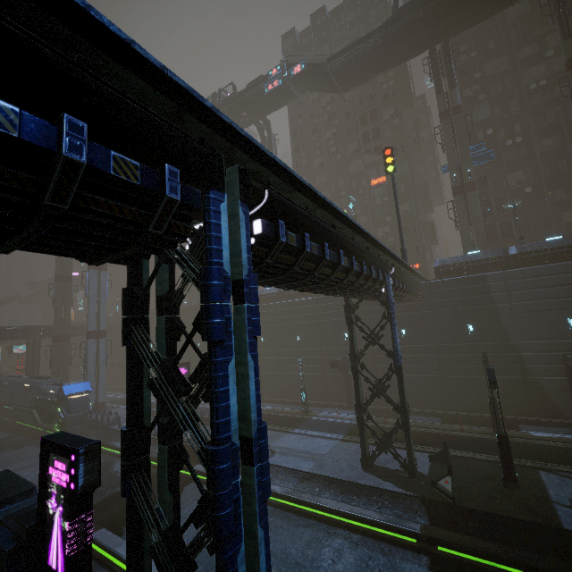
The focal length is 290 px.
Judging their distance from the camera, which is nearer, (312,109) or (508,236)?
(508,236)

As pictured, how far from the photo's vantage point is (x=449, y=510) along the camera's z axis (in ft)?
42.8

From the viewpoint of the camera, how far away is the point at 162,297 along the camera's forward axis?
279 inches

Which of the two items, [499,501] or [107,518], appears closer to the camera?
[499,501]

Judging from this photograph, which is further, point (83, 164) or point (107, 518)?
point (107, 518)

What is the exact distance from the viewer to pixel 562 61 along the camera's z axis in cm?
3228

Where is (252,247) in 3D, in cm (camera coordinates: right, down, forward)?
(-83, -96, 705)

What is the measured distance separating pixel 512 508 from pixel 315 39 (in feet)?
209

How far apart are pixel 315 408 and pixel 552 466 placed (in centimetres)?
1853

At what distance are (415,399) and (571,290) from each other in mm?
15370

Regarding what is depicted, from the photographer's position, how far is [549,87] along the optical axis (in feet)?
108

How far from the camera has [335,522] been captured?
1387cm

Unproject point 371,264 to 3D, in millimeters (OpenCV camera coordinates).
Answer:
(4295, -1057, 14391)

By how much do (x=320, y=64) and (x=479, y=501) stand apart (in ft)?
138

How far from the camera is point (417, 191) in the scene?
130ft

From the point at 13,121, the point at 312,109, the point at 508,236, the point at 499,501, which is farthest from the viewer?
the point at 312,109

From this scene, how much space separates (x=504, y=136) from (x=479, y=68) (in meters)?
9.08

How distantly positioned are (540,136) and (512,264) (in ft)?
64.9

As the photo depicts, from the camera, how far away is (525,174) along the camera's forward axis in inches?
1312

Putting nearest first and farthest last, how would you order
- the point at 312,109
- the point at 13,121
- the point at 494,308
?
1. the point at 13,121
2. the point at 494,308
3. the point at 312,109

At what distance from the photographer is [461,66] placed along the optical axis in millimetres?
36344

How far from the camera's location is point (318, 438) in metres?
22.0

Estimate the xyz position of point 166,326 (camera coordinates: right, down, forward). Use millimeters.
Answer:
(-2930, 999, 7023)
